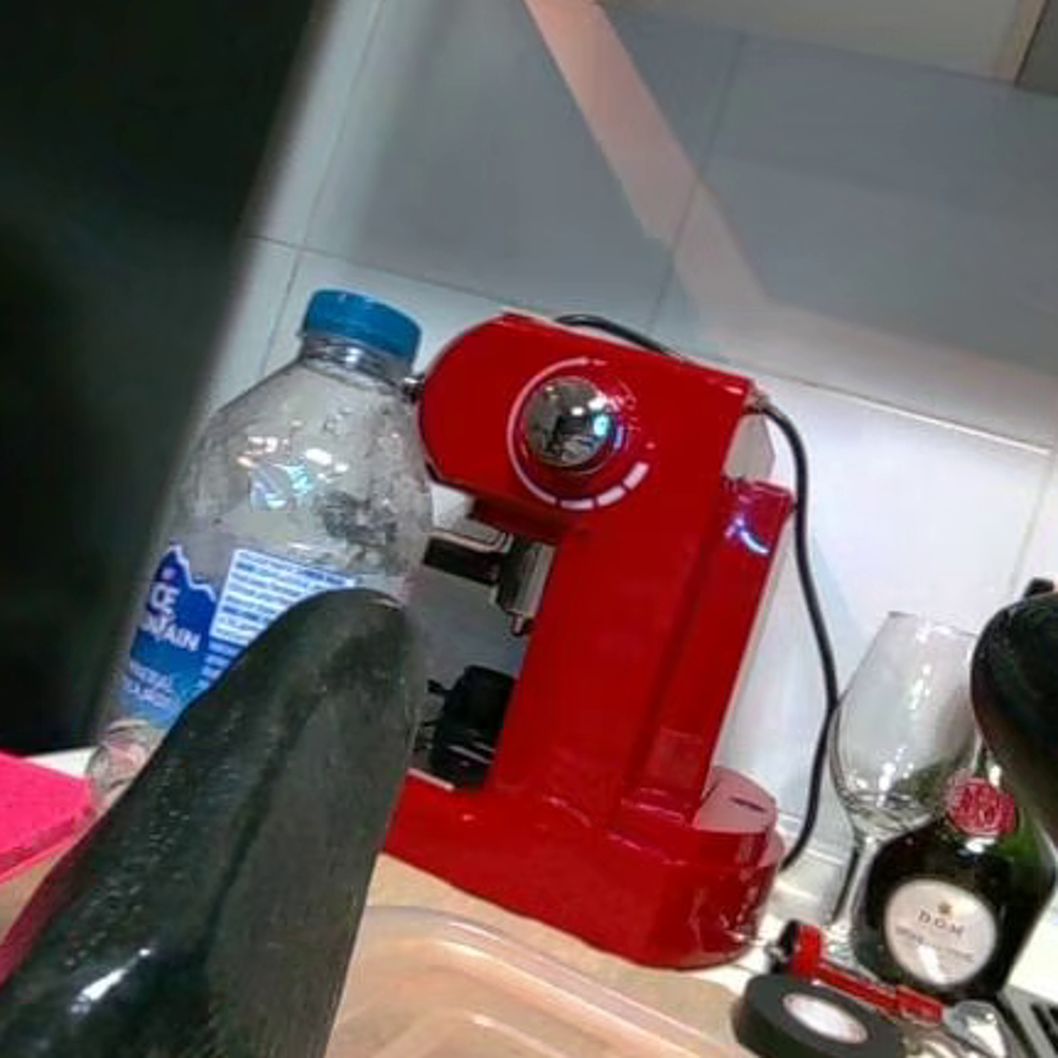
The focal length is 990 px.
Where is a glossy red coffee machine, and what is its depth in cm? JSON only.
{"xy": [622, 644], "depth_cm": 47.9}
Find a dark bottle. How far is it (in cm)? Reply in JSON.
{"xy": [953, 904], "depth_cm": 52.2}
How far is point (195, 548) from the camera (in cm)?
24.1
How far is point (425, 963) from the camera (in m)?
0.27
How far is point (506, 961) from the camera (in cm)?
28.1
